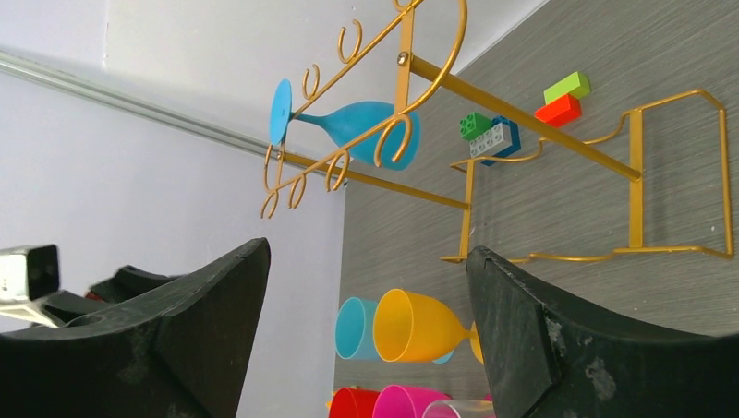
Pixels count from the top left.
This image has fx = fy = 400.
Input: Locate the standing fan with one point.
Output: Not in frame.
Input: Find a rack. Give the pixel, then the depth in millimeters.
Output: (514, 113), 294 millimetres
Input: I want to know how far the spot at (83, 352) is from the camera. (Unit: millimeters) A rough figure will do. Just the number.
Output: 56
